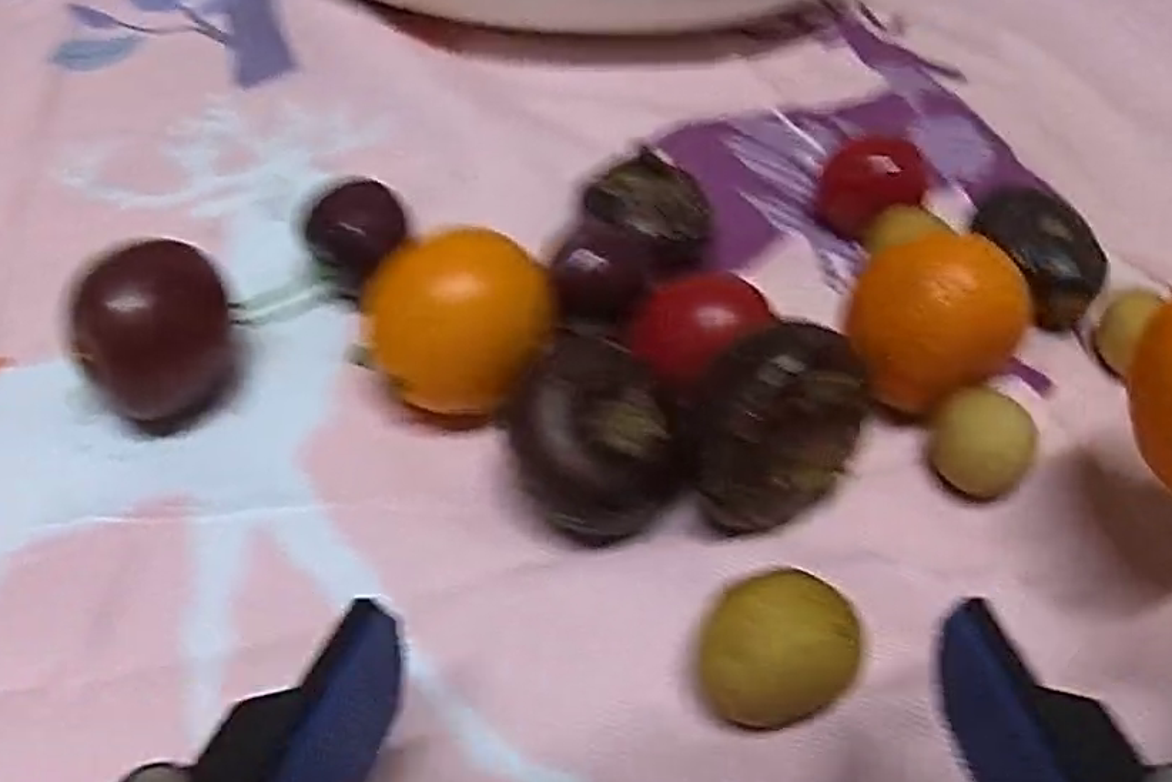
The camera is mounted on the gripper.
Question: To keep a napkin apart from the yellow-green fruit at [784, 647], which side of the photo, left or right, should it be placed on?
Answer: left

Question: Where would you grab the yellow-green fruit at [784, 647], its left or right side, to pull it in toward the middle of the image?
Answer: left

